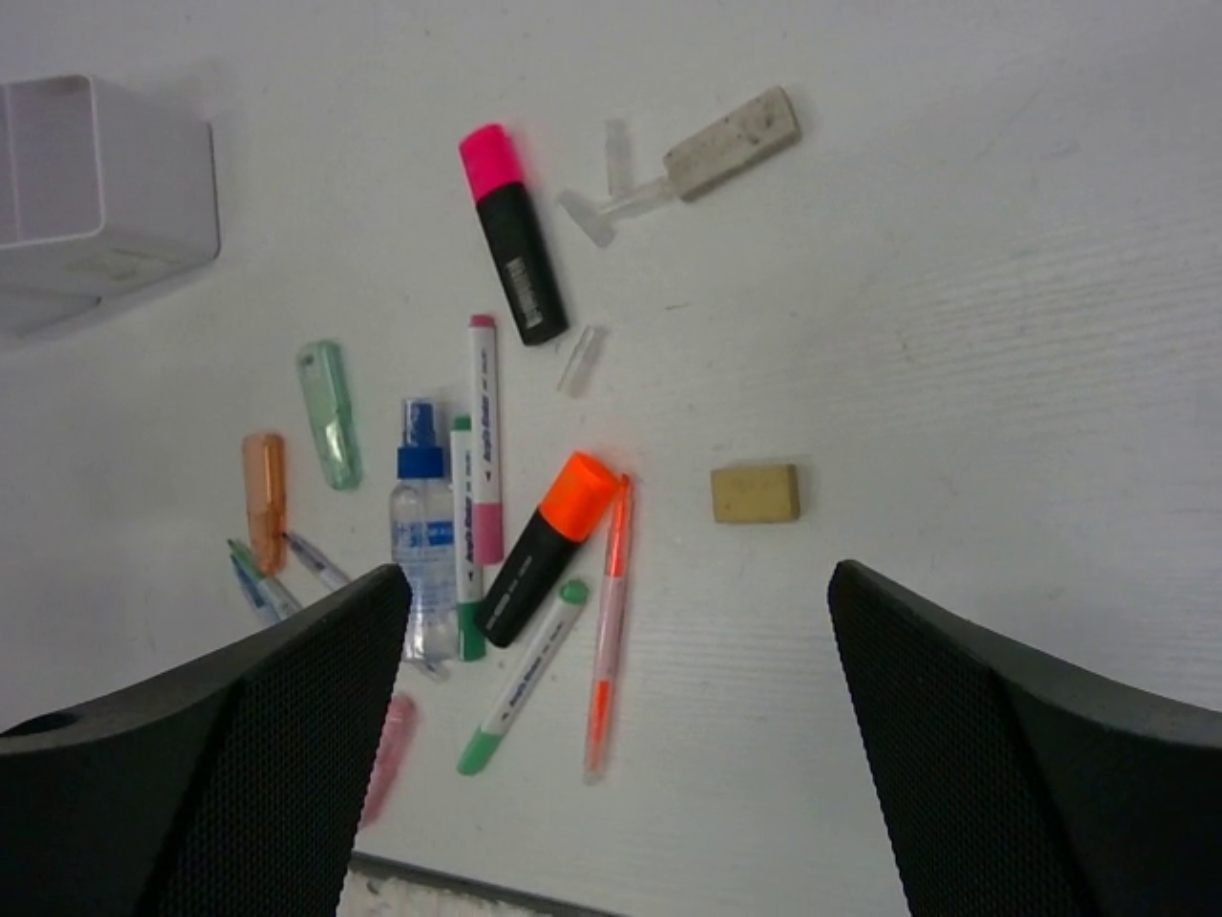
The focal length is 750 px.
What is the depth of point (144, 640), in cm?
53.7
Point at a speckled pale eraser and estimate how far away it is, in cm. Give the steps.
Pixel: (757, 128)
Endpoints: (671, 182), (792, 109)
Size in pixels = sqrt((792 - 671)**2 + (182 - 109)**2) = 141 px
Real size ~ 5.4 cm
Distance = focal length * real size / size in pixels = 750 * 5.4 / 141 = 28.7 cm
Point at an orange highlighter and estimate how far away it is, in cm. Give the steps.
Pixel: (260, 447)
Endpoints: (262, 432), (270, 573)
Size in pixels = sqrt((270 - 262)**2 + (573 - 432)**2) = 141 px
Real size ~ 8.5 cm
Distance = focal length * real size / size in pixels = 750 * 8.5 / 141 = 45.2 cm
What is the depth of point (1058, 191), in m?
0.249
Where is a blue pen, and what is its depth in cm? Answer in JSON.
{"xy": [252, 593], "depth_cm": 46.5}
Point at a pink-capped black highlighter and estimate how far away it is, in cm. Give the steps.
Pixel: (489, 157)
Endpoints: (480, 129), (546, 341)
Size in pixels = sqrt((546 - 480)**2 + (341 - 129)**2) = 222 px
Real size ~ 10.6 cm
Distance = focal length * real size / size in pixels = 750 * 10.6 / 222 = 35.8 cm
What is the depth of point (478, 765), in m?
0.377
